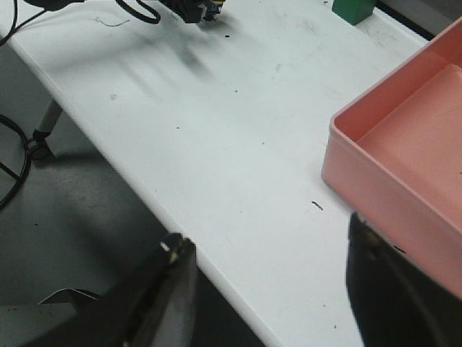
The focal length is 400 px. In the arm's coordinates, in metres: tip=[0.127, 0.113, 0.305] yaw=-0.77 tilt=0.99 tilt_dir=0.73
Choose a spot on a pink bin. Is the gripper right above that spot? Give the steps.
Pink bin: pixel (427, 152)
Where the gripper would land: below the image
Offset right in the image ~ 0.229 m
Offset up in the image ~ 0.248 m
Image right, in the arm's axes = (cos(yaw), sin(yaw)) = (cos(-0.77), sin(-0.77)) = (0.718, -0.696)
Image up, in the arm's axes = (-sin(yaw), cos(yaw)) = (0.696, 0.718)
Move = offset right * image right + offset up * image up = 0.229 * (0.718, -0.696) + 0.248 * (0.696, 0.718) = (0.337, 0.019) m
Target = tip + move = (0.127, 0.113) + (0.337, 0.019) = (0.464, 0.132) m
Distance to move = sqrt(0.337**2 + 0.019**2) = 0.338 m
Lined up (within 0.02 m)? 0.338 >= 0.02, so no
